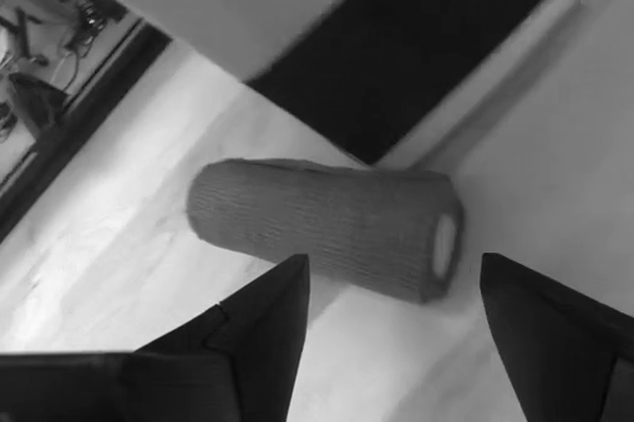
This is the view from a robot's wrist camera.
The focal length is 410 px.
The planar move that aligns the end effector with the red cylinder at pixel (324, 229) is 2 cm to the left and 0 cm up.
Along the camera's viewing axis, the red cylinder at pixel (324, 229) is 13 cm out.
